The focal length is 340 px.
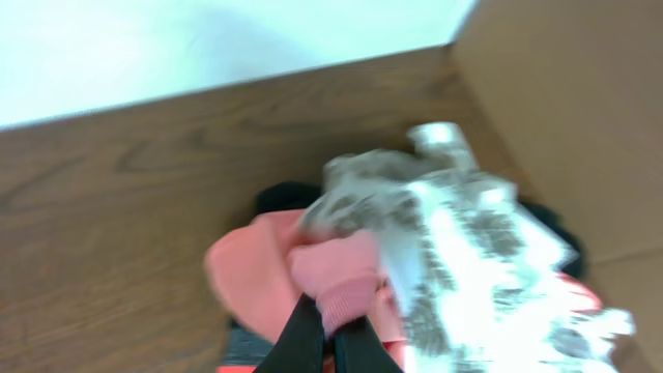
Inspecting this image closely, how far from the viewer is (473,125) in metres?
0.548

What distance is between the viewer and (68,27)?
0.343 m

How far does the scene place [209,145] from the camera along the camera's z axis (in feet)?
1.496

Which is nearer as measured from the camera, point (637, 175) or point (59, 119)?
point (637, 175)

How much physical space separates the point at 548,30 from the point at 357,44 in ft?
0.852

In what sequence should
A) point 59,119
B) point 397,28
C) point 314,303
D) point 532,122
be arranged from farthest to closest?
point 397,28
point 532,122
point 59,119
point 314,303

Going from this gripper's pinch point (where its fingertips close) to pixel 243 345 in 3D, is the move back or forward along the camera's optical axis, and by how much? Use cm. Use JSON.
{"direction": "forward", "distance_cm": 26.1}

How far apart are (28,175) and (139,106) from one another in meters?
0.152

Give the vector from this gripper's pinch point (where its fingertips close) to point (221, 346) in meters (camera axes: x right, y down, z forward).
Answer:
(-0.116, 0.140, 0.267)

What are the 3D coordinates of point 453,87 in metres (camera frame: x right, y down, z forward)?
(0.214, -0.167, 0.575)

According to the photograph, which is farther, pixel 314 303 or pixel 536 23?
pixel 536 23

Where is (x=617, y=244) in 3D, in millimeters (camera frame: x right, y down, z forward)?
(370, 76, 426)

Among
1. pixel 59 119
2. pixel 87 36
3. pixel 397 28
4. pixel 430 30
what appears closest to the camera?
pixel 87 36

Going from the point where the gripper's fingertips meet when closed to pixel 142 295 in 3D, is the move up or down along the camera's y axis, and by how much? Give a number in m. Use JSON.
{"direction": "down", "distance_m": 0.088}

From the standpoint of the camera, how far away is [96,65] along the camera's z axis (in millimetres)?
392

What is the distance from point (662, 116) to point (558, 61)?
0.432ft

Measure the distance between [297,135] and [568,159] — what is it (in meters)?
0.375

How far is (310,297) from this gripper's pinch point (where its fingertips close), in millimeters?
17

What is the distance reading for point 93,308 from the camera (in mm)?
357

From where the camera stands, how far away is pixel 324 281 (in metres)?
0.086

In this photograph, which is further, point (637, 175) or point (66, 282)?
point (637, 175)

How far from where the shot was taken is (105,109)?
0.451 meters

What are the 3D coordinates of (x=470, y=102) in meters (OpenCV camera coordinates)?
(0.241, -0.140, 0.568)

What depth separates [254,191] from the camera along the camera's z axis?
1.443 feet

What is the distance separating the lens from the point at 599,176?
42.6 centimetres

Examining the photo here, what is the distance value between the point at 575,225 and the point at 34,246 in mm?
685

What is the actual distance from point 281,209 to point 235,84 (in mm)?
219
